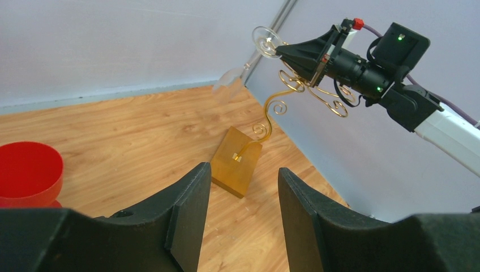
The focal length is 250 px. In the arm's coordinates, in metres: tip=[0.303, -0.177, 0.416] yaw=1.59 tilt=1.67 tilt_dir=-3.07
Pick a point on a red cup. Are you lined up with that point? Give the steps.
Red cup: pixel (26, 170)
Where the gripper would land if it went straight down: below the picture
Error right in the picture ≈ -0.212 m
Error up in the picture ≈ 0.111 m
Picture right, in the arm's axes = (cos(yaw), sin(yaw)) = (cos(1.59), sin(1.59)) = (-0.019, 1.000)
Picture up, in the arm's axes = (-sin(yaw), cos(yaw)) = (-1.000, -0.019)
Move = error right × picture right + error up × picture up = -0.212 × (-0.019, 1.000) + 0.111 × (-1.000, -0.019) = (-0.107, -0.214) m
Target = tip + move = (0.303, -0.177) + (-0.107, -0.214) = (0.196, -0.391) m
Distance to move = √((-0.107)² + (-0.214)²) = 0.239 m
Lined up (within 0.02 m)? 0.239 ≥ 0.02, so no
